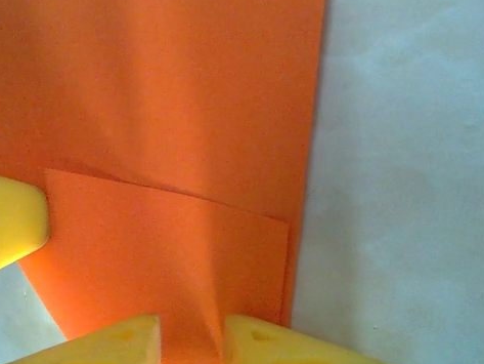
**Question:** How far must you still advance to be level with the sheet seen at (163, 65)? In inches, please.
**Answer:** 1.2 in

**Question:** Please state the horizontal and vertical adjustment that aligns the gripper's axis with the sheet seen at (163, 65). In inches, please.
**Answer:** 0.3 in left, 2.2 in up

